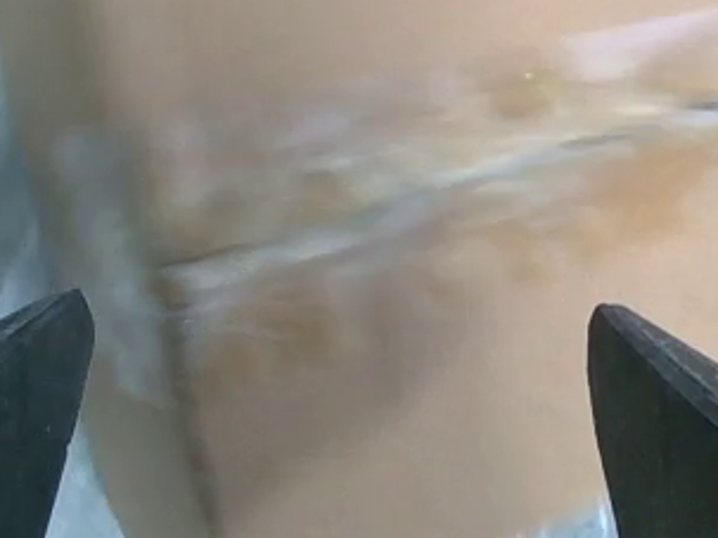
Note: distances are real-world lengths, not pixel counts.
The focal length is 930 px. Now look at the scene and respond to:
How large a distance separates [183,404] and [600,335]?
0.075 m

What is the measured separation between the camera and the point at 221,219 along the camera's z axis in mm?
170

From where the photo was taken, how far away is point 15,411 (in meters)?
0.123

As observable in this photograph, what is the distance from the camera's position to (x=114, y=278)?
7.57 inches

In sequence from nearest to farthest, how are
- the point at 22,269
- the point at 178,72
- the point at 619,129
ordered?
the point at 178,72, the point at 619,129, the point at 22,269

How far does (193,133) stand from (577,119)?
91 millimetres

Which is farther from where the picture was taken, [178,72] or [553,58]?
[553,58]

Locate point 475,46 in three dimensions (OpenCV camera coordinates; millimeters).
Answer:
(25, -48, 195)

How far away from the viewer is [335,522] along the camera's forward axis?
185 millimetres

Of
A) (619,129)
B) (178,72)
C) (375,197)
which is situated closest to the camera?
(178,72)

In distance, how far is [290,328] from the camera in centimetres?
17.8

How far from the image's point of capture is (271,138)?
0.570 feet

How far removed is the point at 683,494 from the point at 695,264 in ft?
0.450

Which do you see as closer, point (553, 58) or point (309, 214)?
point (309, 214)

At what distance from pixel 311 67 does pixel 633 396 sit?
89 millimetres

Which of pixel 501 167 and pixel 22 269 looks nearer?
pixel 501 167

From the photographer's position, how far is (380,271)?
0.616ft

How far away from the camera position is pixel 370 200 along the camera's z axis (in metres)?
0.185

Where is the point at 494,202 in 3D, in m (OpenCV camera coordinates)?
(0.029, -0.015, 0.200)

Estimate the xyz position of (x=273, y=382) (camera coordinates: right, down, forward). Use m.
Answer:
(-0.016, 0.021, 0.177)

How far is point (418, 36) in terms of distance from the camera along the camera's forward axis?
18.8 centimetres

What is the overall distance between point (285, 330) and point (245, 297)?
0.011 metres

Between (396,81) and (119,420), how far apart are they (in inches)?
4.01
